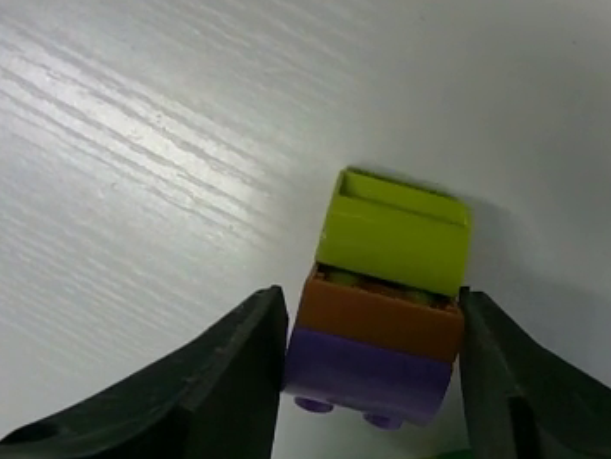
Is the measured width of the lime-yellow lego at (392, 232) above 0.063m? no
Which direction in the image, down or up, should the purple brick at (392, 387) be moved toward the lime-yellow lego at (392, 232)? up
